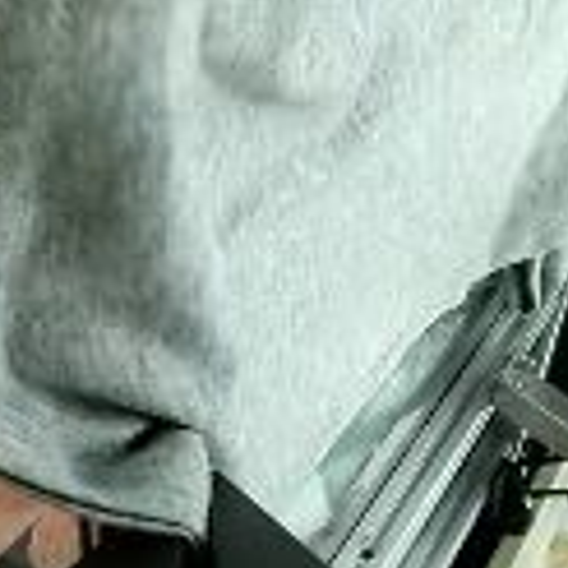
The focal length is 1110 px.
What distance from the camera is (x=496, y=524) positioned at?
2.444ft

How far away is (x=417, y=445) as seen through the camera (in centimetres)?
51.3

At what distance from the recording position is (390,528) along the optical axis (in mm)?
475

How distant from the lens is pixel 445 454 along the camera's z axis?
51.5 cm

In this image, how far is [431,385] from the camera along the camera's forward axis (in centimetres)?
51.9

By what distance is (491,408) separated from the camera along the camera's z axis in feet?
1.82

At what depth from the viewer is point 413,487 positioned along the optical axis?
497 mm
